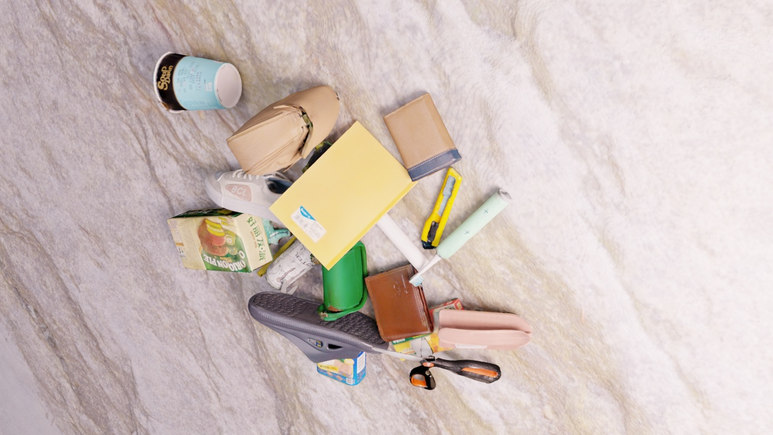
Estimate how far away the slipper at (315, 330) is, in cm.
101.3
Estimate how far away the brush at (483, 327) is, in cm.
87.2
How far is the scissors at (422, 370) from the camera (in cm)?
92.8
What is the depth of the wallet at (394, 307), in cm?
95.8
